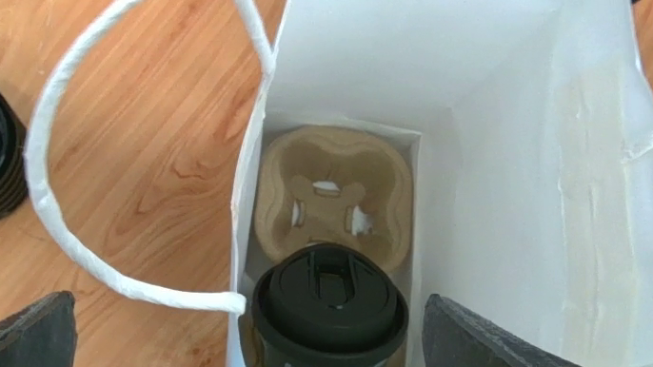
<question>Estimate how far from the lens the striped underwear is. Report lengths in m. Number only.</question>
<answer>Not visible</answer>
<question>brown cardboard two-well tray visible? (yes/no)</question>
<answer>Yes</answer>
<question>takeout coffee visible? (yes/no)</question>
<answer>Yes</answer>
